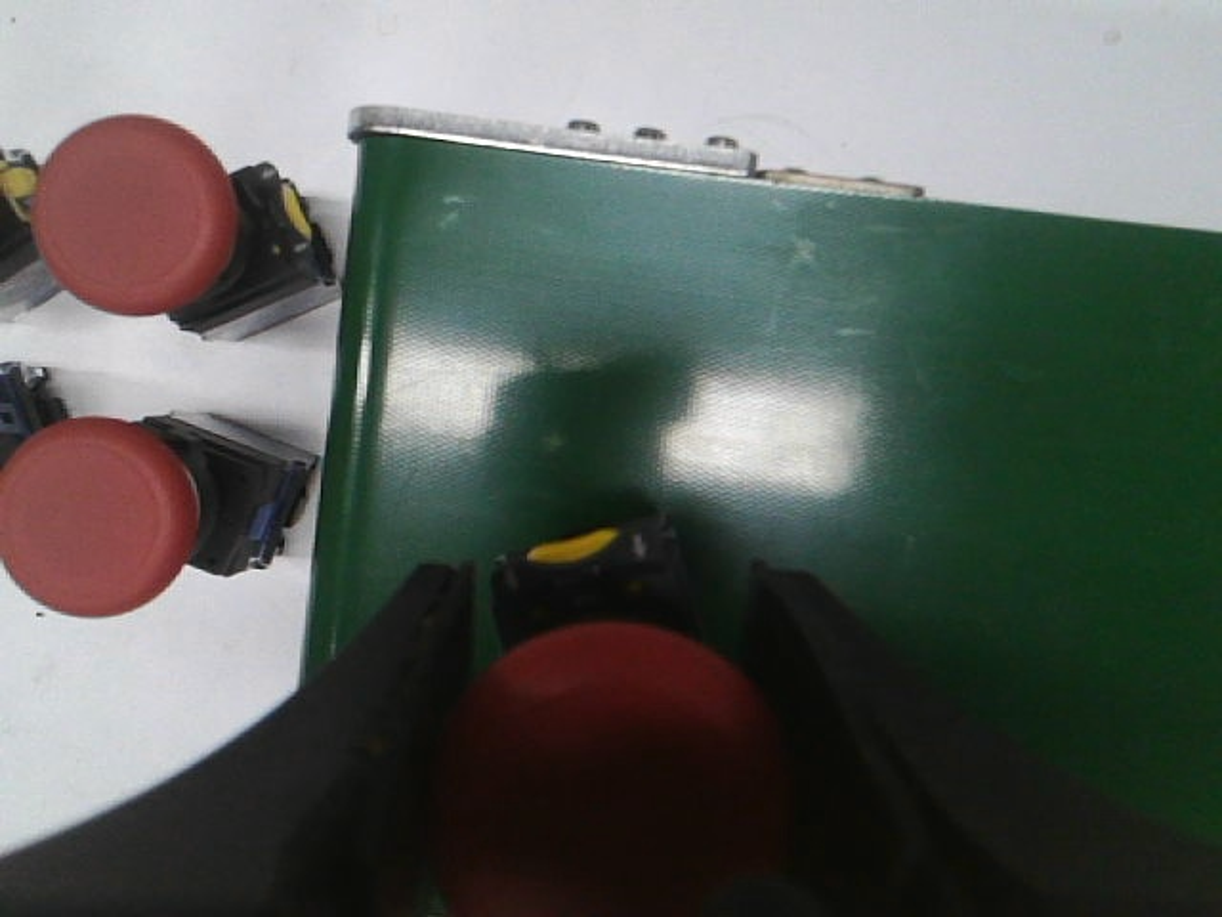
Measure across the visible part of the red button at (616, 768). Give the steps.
Real size ≈ 3.7 cm
Edges: (438, 768), (781, 768)
Size in the image = 781 − 438 = 343 px
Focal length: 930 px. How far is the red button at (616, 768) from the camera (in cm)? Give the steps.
Depth = focal length × real size / size in the image = 930 × 3.7 / 343 = 10.0 cm
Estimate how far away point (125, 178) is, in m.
0.182
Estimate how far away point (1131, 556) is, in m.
0.186
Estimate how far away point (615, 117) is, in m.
0.251
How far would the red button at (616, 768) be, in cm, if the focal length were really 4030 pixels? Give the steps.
Depth = focal length × real size / size in the image = 4030 × 3.7 / 343 = 43.5 cm
